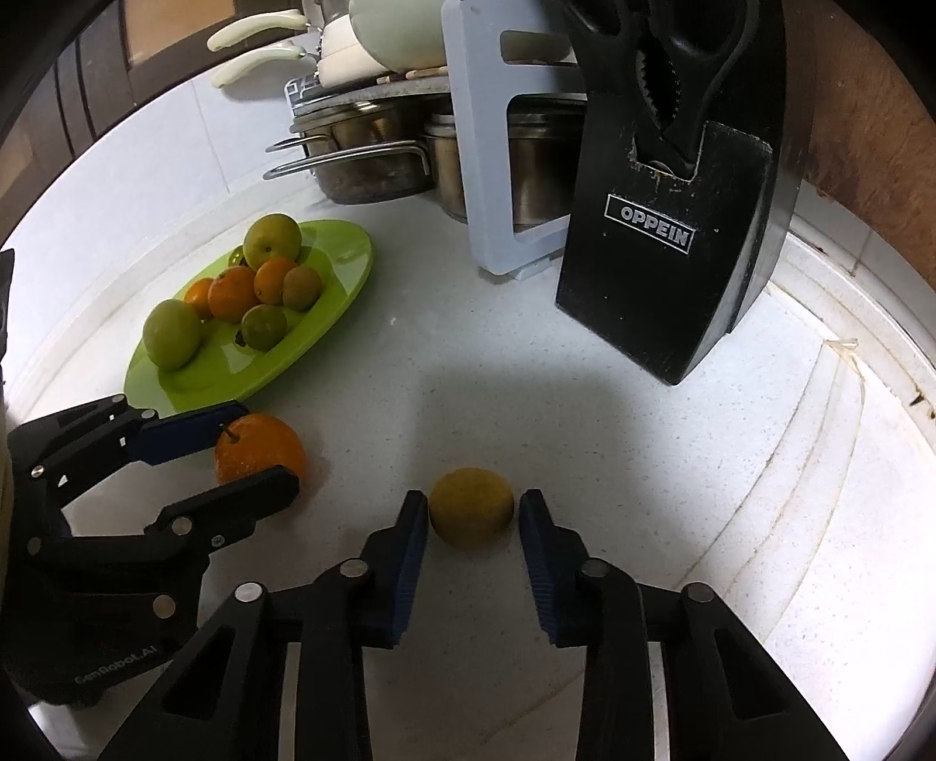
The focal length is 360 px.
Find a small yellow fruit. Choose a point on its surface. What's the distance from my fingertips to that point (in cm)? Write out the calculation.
Where the fingertips would meet: at (476, 501), depth: about 12.9 cm
Small yellow fruit: at (471, 506), depth: about 10.9 cm
Ahead = object depth - fingertip depth = 10.9 - 12.9 = -2.0 cm
Right of the fingertips: about -0.2 cm
Down from the fingertips: about -0.4 cm
Distance = sqrt(ahead^2 + right^2 + down^2) = sqrt((-2.0)^2 + (-0.2)^2 + (-0.4)^2) = 2.0 cm
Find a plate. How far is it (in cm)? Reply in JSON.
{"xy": [346, 257], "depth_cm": 22.6}
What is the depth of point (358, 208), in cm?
32.7
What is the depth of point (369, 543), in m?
0.090
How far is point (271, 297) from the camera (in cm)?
20.5
